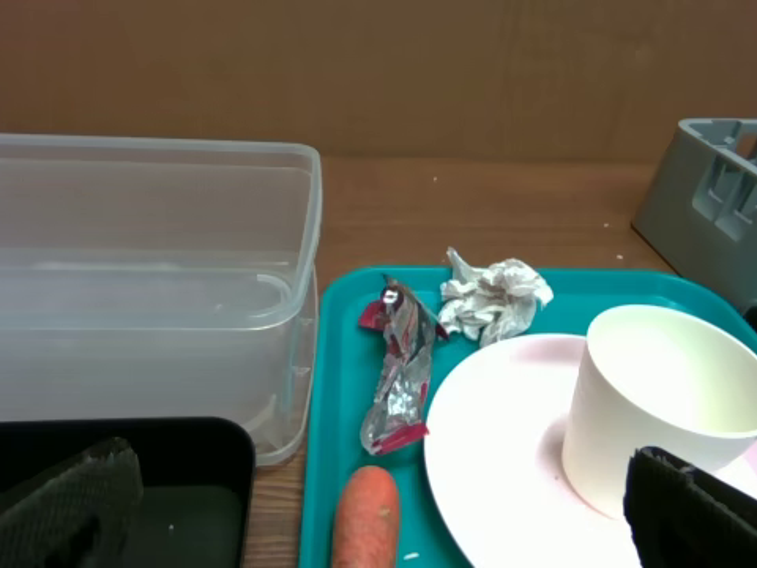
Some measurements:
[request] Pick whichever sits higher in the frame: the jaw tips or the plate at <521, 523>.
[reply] The jaw tips are higher in the frame.
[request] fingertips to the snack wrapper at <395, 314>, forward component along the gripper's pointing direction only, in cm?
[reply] The approach depth from the fingertips to the snack wrapper at <395, 314> is about 19.0 cm.
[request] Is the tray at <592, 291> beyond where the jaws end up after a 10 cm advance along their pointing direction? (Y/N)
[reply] Y.
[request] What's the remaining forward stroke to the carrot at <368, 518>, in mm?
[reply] Only counting the approach direction, the carrot at <368, 518> is forward of the fingertip plane by 84 mm.
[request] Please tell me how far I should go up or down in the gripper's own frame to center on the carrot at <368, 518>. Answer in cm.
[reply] The up/down move of the end effector in its own frame that lines it up with the carrot at <368, 518> is 11.6 cm down.
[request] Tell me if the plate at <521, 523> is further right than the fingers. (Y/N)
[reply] Y.
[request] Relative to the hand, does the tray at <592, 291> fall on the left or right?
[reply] To reach the tray at <592, 291>, the hand has to go right.
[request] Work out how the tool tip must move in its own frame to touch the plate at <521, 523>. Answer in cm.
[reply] The hand-frame displacement from the fingertips to the plate at <521, 523> is 6.7 cm right, 14.0 cm down and 10.1 cm forward.
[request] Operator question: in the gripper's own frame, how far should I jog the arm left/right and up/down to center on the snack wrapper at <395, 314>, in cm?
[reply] The sideways and vertical offset from the gripper's axis to the snack wrapper at <395, 314> is 0.6 cm right and 7.4 cm down.
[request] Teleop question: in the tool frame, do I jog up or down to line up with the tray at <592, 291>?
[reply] To aim directly at the tray at <592, 291>, the end effector must shift, in its own frame, down.
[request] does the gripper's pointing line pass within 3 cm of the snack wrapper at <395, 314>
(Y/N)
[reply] N.
